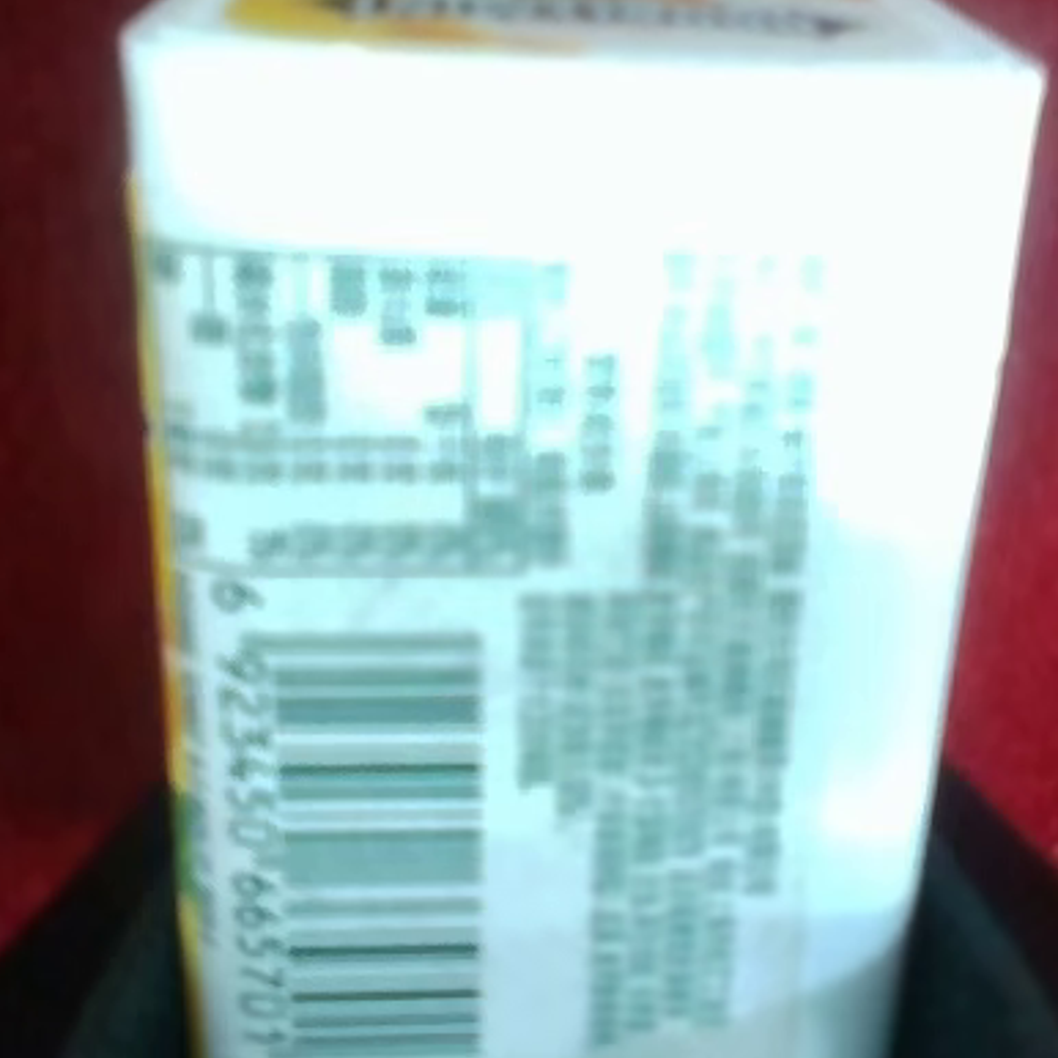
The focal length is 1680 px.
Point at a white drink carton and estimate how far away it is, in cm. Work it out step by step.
Pixel: (576, 500)
Opposite edges: (154, 530), (974, 530)
Size in pixels = 974 - 154 = 820 px
Physical size: about 4.2 cm
Distance from the camera = focal length * physical size / size in pixels = 1680 * 4.2 / 820 = 8.6 cm
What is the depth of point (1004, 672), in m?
0.138
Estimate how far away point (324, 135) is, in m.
0.075
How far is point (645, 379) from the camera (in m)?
0.082
